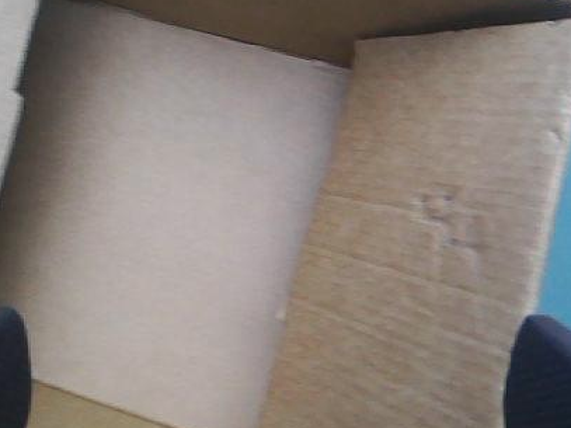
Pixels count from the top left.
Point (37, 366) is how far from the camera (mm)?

325mm

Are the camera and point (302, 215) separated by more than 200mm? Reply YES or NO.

YES

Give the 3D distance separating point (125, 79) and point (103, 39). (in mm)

24mm

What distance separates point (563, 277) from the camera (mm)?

309mm

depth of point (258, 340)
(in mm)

317mm

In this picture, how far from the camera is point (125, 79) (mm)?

339mm

